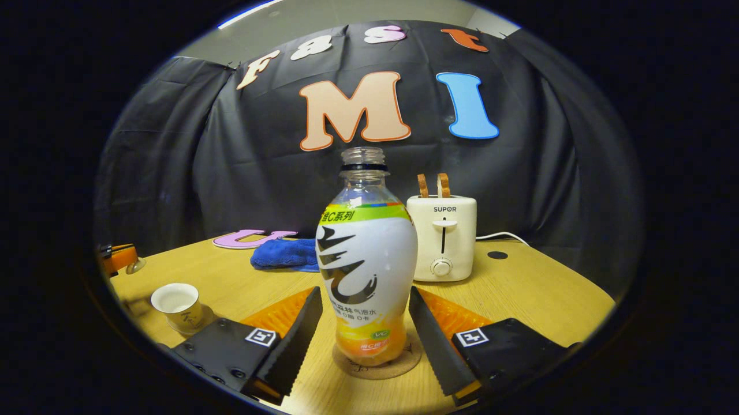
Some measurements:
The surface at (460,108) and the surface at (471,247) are 0.55 metres apart.
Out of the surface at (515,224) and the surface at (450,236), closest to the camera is the surface at (450,236).
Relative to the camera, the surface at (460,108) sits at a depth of 0.50 metres.
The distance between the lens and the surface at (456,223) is 0.28 metres.
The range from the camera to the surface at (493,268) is 0.34 metres.
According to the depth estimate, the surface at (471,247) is 0.29 metres from the camera.
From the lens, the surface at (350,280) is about 0.10 metres away.
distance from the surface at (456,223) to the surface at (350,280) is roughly 0.24 metres
